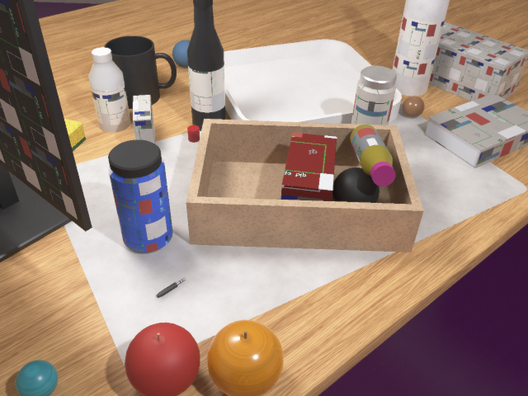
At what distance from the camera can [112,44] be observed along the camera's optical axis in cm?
96.1

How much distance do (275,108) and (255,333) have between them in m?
0.555

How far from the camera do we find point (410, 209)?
66.1 centimetres

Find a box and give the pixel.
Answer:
[309, 167]

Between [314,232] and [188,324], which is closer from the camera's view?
[188,324]

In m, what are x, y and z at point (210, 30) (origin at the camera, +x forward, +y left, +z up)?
(0.821, 0.083, 0.262)

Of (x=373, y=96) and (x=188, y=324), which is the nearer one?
(x=188, y=324)

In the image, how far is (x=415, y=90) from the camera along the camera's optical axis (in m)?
1.031

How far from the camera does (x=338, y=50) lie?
45.33 inches

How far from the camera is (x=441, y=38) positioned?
1.040 m

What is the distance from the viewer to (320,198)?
68.6cm

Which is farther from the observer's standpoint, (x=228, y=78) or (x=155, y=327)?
(x=228, y=78)

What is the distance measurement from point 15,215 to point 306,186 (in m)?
0.407

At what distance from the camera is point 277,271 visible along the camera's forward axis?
2.216 ft

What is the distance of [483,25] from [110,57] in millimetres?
961

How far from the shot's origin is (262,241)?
70.1cm

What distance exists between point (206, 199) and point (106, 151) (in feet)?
0.948

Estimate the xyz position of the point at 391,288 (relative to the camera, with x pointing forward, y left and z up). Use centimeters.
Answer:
(65.9, -16.1, -11.4)
